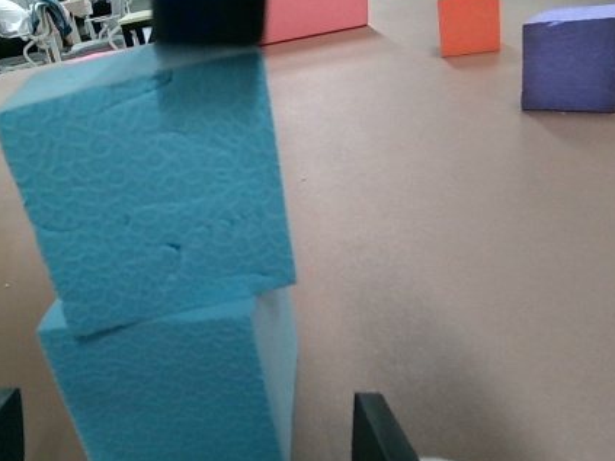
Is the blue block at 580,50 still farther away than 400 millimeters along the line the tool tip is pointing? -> no
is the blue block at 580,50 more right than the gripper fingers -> yes
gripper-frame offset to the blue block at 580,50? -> right by 241 millimeters, up by 132 millimeters, forward by 214 millimeters
